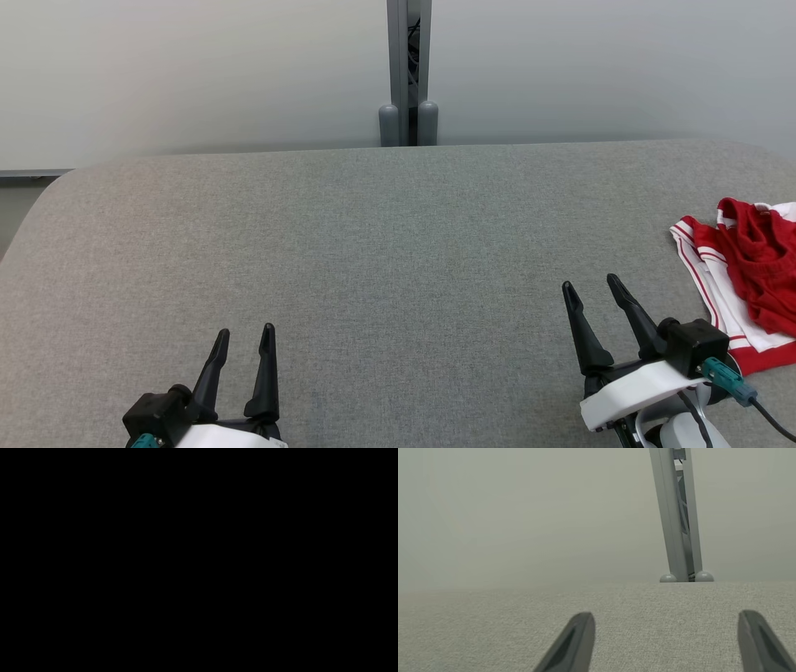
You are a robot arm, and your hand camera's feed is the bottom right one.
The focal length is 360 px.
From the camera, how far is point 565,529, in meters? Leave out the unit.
0.81
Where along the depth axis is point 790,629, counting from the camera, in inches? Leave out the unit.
11
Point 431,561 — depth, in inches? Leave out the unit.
40
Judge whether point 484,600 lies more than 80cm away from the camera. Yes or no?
No.
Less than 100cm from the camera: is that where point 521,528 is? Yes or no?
Yes.
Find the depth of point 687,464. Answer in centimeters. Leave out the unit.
65
